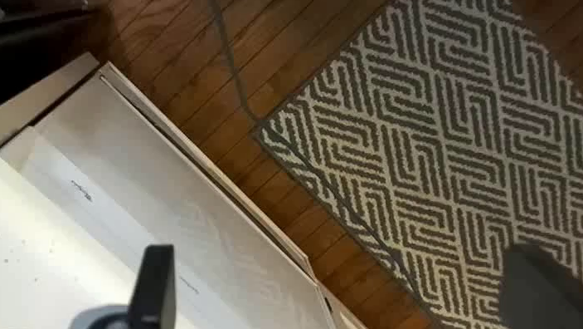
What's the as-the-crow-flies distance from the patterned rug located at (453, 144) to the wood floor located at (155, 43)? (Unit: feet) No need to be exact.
2 feet
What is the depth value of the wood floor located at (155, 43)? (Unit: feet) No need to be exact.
4 feet
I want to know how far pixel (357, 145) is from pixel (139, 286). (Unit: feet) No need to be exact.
4 feet
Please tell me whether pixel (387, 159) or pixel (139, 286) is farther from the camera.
pixel (387, 159)
